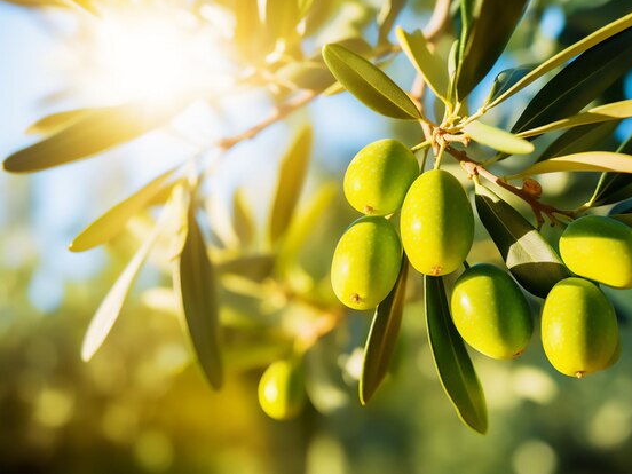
[INFO] the unripe olive at (436, 223) max extent: 2.3cm.
[INFO] proximity winner the narrow green leaf at (619, 112) vs the dark green leaf at (200, 301): The narrow green leaf.
[INFO] true width of the unripe olive at (436, 223): 1.6cm.
[INFO] the olive cluster long side: 6.6cm.
